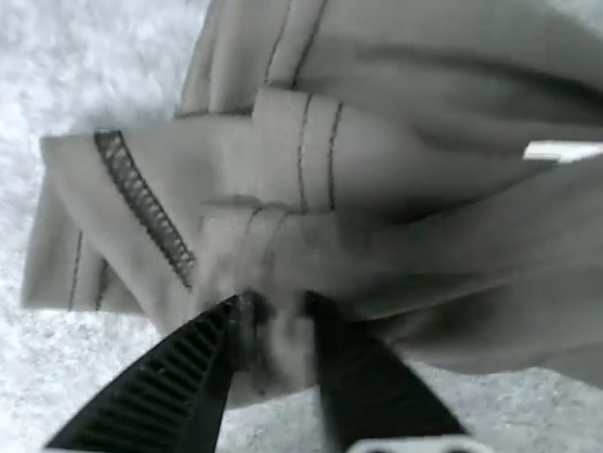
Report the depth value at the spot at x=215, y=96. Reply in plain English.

0.115 m or so.

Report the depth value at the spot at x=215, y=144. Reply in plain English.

0.121 m or so.

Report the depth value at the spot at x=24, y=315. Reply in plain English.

0.154 m or so.

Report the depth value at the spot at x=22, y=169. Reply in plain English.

0.127 m or so.

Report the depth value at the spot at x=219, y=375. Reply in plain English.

0.109 m or so.

